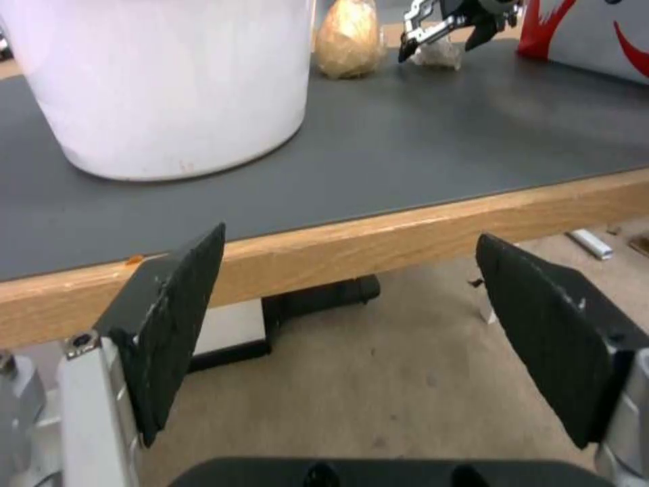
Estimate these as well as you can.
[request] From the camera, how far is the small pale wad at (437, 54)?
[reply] 41.2 centimetres
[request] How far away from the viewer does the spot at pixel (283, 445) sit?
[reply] 90.7 centimetres
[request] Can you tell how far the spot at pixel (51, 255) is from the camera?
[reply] 16.1 centimetres
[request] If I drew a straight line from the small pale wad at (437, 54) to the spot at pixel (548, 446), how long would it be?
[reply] 89.9 centimetres
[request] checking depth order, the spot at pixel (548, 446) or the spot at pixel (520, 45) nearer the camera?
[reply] the spot at pixel (520, 45)
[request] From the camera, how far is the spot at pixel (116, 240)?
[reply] 16.8 centimetres
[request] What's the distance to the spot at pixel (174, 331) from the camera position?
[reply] 9.1 centimetres
